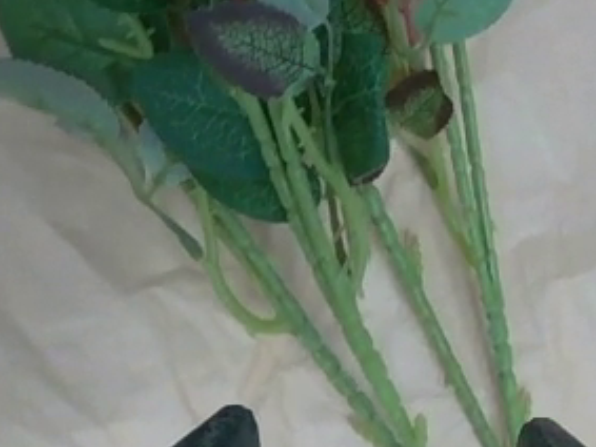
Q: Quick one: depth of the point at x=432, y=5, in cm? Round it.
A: 23 centimeters
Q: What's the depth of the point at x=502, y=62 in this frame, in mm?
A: 271 millimeters
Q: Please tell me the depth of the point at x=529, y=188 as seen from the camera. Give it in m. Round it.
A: 0.28 meters
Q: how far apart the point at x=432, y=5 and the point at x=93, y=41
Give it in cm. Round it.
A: 8 centimeters
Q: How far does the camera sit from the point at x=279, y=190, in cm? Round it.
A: 22 centimeters
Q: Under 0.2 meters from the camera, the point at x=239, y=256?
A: No
